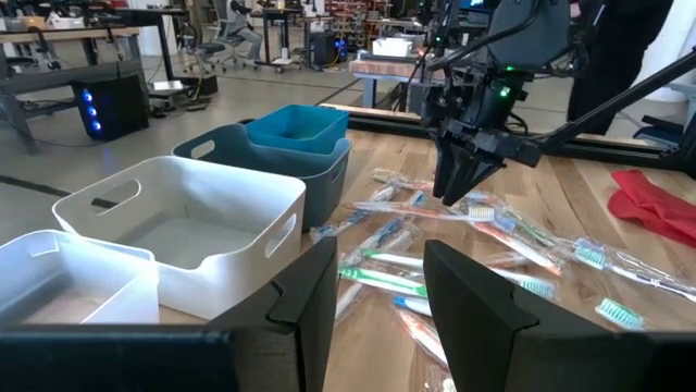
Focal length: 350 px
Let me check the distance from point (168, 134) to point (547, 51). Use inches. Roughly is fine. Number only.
148
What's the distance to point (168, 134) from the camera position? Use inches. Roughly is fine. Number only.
136
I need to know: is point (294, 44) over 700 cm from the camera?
no
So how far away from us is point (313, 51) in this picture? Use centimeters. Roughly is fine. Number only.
524
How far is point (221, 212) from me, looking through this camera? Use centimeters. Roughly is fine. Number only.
42
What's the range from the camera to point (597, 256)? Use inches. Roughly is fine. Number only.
15
